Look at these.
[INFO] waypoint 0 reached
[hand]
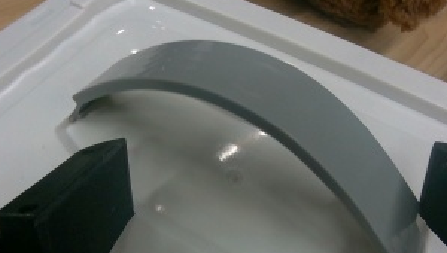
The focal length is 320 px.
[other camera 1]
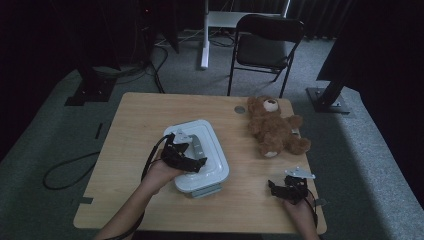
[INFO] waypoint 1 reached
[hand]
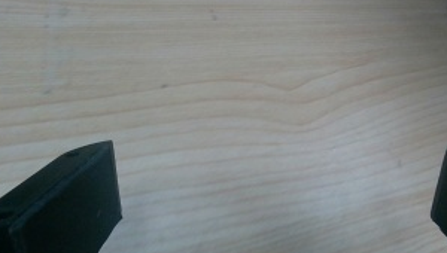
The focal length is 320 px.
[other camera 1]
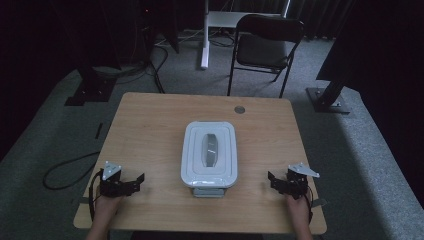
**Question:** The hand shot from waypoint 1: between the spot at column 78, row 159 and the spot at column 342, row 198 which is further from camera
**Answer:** The spot at column 342, row 198

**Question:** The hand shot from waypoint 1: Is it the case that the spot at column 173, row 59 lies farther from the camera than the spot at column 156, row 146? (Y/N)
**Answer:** Y

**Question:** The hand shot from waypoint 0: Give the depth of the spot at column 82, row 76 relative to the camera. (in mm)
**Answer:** 176 mm

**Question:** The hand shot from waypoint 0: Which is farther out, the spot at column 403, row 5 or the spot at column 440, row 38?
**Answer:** The spot at column 440, row 38

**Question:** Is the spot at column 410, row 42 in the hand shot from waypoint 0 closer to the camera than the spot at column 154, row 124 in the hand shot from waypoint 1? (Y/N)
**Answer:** N

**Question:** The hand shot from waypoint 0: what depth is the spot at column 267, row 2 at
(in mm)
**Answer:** 379 mm

